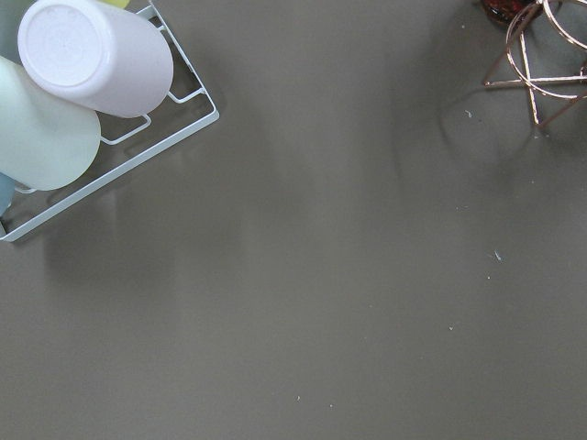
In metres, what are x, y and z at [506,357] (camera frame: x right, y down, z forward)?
(0.172, 0.109, 0.344)

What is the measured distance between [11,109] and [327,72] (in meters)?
0.258

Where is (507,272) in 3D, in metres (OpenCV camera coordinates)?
(0.178, 0.042, 0.355)

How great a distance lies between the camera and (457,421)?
339 mm

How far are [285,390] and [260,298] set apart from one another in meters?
0.079

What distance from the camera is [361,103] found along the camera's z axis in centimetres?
39.1

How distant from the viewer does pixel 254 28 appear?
0.411m

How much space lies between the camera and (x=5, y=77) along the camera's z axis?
0.243 metres

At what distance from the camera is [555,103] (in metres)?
0.378

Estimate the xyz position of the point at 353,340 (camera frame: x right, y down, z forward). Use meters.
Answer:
(0.050, 0.099, 0.356)

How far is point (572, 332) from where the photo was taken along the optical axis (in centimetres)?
34.3

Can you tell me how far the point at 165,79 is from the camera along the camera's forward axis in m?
0.308

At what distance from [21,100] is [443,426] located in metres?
0.376

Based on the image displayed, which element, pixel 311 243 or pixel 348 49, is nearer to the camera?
pixel 311 243

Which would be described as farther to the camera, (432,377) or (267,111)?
(267,111)

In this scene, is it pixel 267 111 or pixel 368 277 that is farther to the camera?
pixel 267 111

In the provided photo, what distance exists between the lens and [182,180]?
391mm

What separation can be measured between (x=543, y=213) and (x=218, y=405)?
318mm

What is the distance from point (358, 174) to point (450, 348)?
6.51 inches

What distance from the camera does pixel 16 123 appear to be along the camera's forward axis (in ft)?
0.829

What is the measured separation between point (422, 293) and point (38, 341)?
336mm
